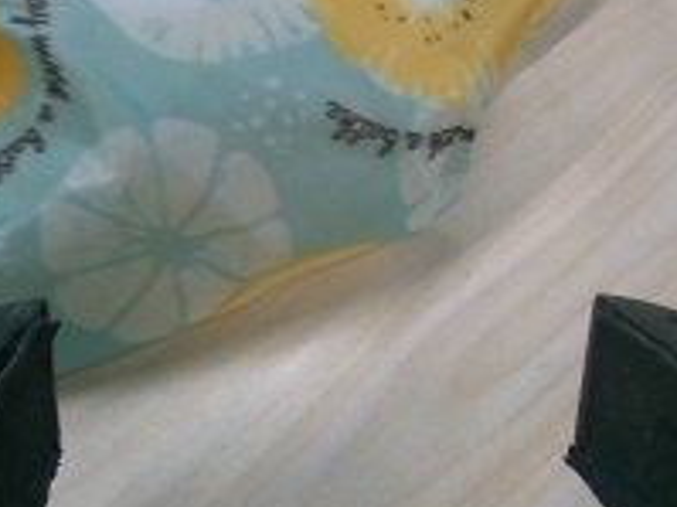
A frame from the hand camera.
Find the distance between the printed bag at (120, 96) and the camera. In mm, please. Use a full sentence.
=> From where the picture was taken, the printed bag at (120, 96) is about 112 mm away.
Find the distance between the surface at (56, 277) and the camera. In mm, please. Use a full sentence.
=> From where the picture was taken, the surface at (56, 277) is about 115 mm away.
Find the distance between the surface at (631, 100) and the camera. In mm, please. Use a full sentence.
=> From where the picture was taken, the surface at (631, 100) is about 190 mm away.
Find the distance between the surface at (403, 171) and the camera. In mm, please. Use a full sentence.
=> From where the picture was taken, the surface at (403, 171) is about 131 mm away.
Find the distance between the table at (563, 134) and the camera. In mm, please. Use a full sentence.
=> From where the picture was taken, the table at (563, 134) is about 181 mm away.
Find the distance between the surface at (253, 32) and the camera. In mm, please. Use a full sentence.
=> From where the picture was taken, the surface at (253, 32) is about 120 mm away.
